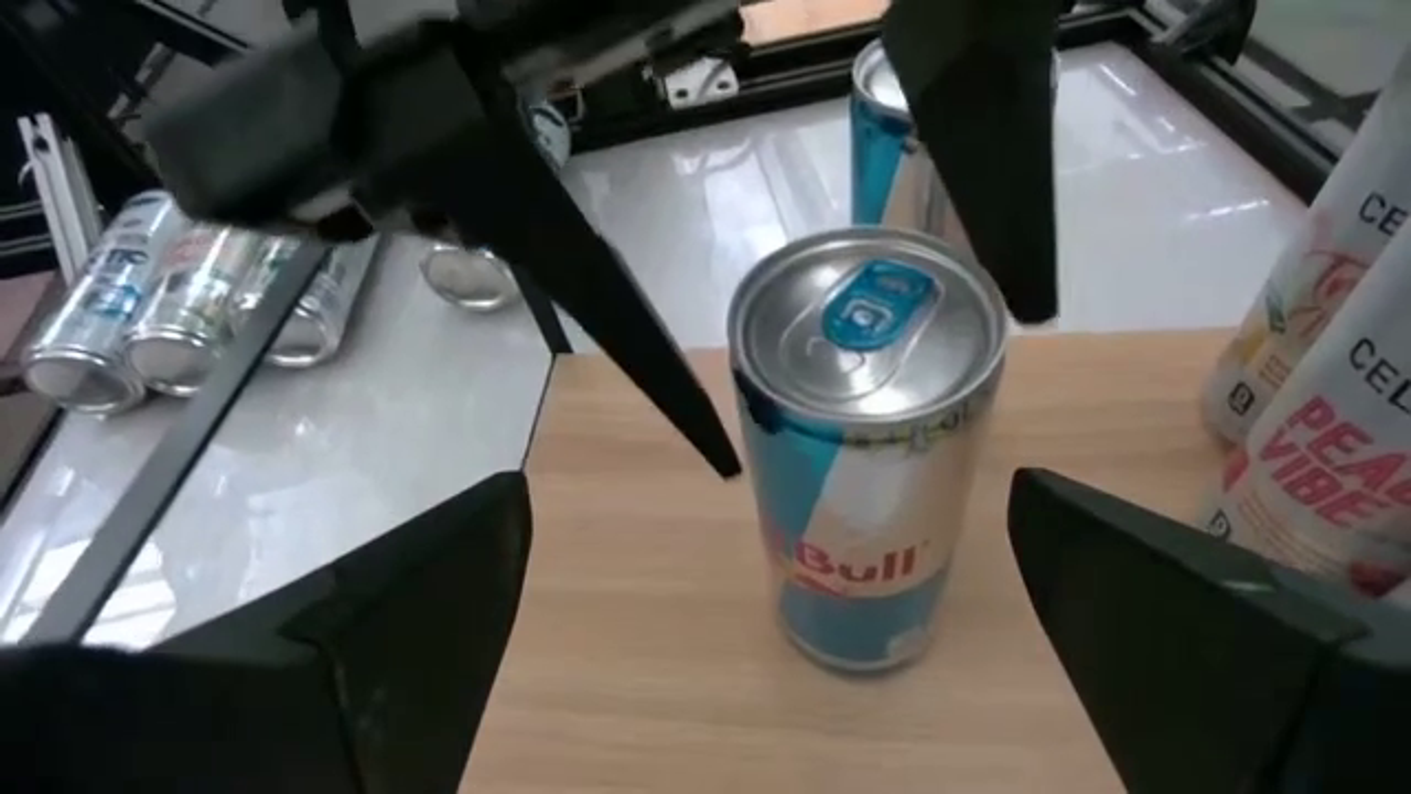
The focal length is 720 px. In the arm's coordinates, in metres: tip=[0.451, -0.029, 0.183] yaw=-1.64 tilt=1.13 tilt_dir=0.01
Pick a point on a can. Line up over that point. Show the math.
Can: at (865, 451)
Spot straight below the gripper: (817, 780)
Gap right in the picture ≈ 0.018 m
Gap up in the picture ≈ 0.019 m
Picture right, in the arm's axes = (cos(yaw), sin(yaw)) = (cos(-1.64), sin(-1.64)) = (-0.069, -0.998)
Picture up, in the arm's axes = (-sin(yaw), cos(yaw)) = (0.998, -0.069)
Move = gap right × picture right + gap up × picture up = 0.018 × (-0.069, -0.998) + 0.019 × (0.998, -0.069) = (0.018, -0.019) m
Target = tip + move = (0.451, -0.029) + (0.018, -0.019) = (0.469, -0.048) m
Distance to move = √(0.018² + (-0.019)²) = 0.026 m
Lined up before moving (within 0.02 m)? 0.026 ≥ 0.02, so no
